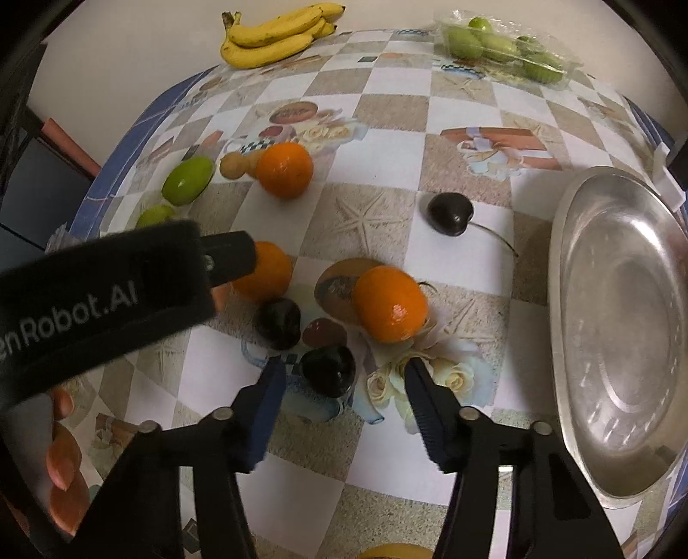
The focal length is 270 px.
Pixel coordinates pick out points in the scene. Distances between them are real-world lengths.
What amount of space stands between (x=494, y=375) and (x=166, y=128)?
52.9 cm

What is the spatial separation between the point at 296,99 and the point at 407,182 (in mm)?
175

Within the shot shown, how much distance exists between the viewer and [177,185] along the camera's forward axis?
186 mm

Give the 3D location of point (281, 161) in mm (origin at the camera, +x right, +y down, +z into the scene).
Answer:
(-40, -87, 153)

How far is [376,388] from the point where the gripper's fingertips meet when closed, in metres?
0.020

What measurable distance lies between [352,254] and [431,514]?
16.2cm

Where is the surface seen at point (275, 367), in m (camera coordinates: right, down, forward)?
(-0.027, 0.029, 0.101)

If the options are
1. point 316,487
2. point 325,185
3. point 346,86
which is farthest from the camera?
point 346,86

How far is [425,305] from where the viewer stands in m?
0.115

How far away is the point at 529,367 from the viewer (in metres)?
0.115

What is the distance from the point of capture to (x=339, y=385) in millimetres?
120

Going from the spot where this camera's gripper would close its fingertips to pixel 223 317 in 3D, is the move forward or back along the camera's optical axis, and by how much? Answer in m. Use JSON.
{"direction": "forward", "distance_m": 0.036}

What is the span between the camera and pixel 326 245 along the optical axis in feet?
0.536

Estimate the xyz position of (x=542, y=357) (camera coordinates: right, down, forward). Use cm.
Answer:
(11.2, 3.5, 11.4)

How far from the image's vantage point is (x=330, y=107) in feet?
0.675

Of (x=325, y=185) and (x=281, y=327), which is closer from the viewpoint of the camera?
(x=281, y=327)

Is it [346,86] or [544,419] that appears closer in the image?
[544,419]

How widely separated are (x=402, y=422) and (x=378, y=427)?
0.043 ft

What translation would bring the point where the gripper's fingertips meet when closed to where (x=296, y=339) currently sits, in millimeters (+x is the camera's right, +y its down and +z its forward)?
(-26, -13, 10)

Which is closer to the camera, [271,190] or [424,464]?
[424,464]

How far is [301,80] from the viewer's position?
9.28 inches

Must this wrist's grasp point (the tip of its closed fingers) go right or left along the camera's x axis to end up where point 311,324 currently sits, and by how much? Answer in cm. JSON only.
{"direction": "left", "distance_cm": 1.9}

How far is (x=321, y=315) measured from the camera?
151 mm

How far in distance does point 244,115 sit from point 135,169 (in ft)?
0.733

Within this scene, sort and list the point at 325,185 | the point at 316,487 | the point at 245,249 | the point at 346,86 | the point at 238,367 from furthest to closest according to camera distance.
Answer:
the point at 346,86 > the point at 325,185 > the point at 238,367 > the point at 316,487 > the point at 245,249

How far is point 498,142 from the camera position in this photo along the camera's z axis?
0.512 ft

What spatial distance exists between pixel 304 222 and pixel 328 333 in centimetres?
7.7
